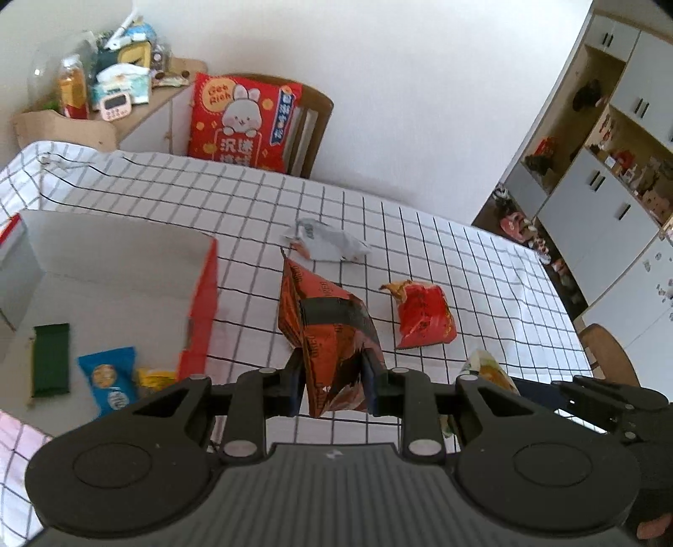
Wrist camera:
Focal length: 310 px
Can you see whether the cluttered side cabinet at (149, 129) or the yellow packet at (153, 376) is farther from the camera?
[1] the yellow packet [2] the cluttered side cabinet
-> 2
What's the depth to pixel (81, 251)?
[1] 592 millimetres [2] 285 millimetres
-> 2
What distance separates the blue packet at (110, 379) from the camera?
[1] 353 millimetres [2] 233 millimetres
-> 2
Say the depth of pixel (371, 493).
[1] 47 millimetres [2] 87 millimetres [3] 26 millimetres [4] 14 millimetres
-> 1
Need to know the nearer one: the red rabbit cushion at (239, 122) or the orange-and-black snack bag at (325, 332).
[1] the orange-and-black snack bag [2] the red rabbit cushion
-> 1
